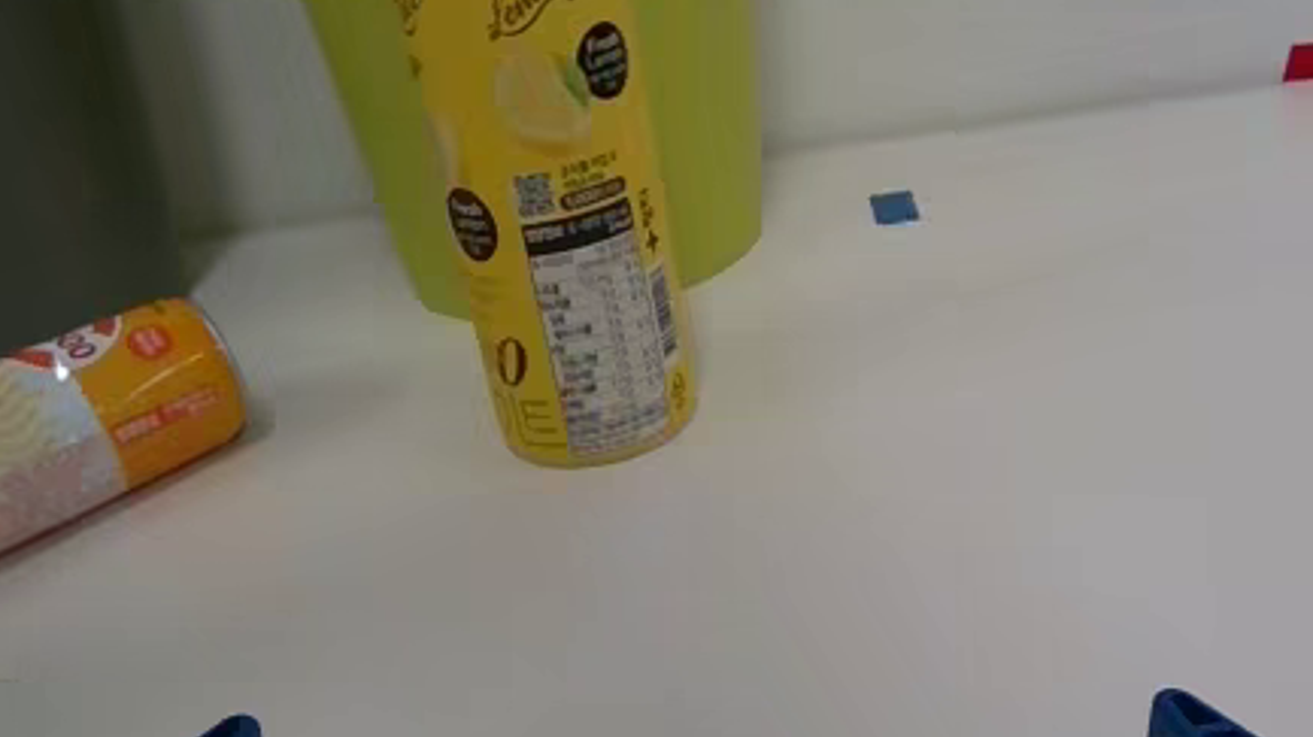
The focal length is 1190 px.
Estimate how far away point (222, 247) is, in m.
0.613
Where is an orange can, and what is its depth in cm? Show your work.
Location: (107, 407)
Edge pixels: (54, 341), (124, 490)
Size in pixels = sqrt((124 - 54)**2 + (490 - 341)**2) = 165 px
Actual size ~ 5.0 cm
Depth = focal length * actual size / size in pixels = 1190 * 5.0 / 165 = 36.1 cm
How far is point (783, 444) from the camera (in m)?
0.358
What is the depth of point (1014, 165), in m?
0.554
